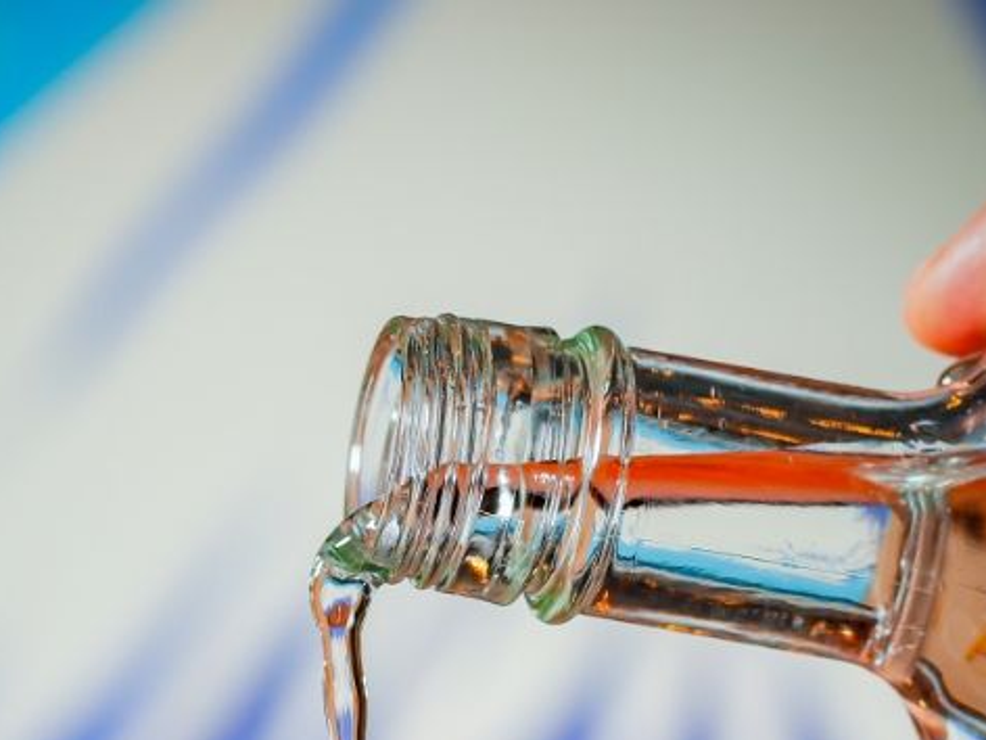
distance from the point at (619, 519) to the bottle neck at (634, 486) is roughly 0.4 cm
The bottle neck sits 35.4 cm from the camera.
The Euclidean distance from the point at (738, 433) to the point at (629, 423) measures 1.3 cm.
